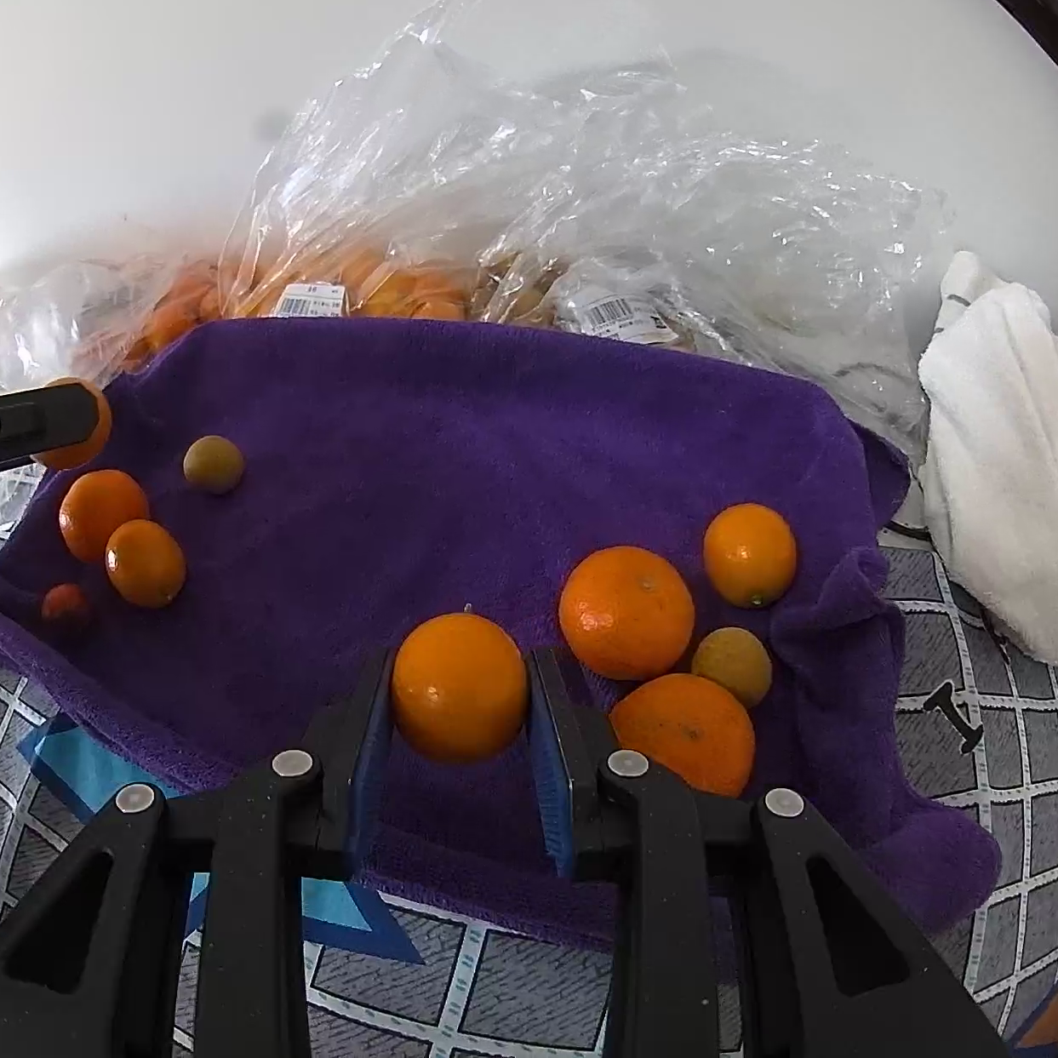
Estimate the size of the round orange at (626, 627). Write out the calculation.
Physical size ≈ 3.8 cm
Edges: (626, 546), (626, 680)
Size in the image = 680 - 546 = 134 px
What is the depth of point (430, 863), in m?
0.096
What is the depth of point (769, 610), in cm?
15.1
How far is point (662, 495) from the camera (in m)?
0.193
